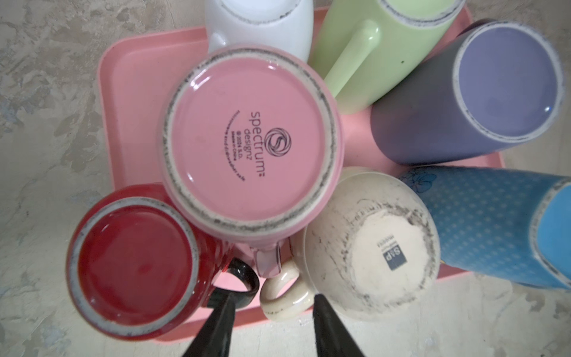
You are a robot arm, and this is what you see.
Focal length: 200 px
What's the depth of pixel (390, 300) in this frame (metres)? About 0.111 metres
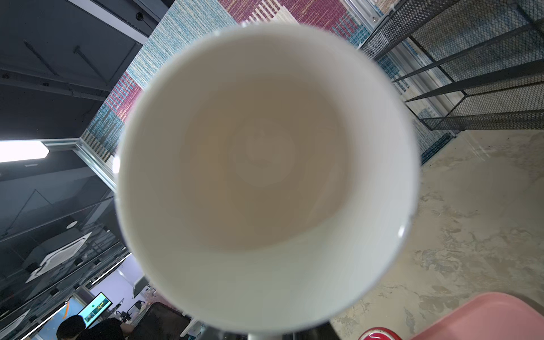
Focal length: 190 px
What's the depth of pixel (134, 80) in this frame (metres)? About 0.692 metres
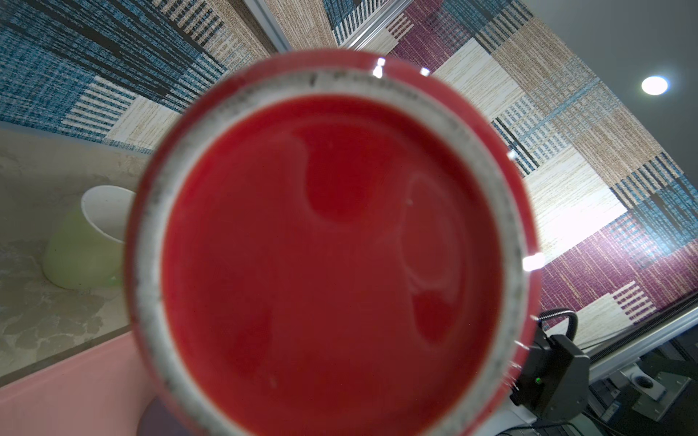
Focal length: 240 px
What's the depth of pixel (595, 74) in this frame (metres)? About 0.607 metres
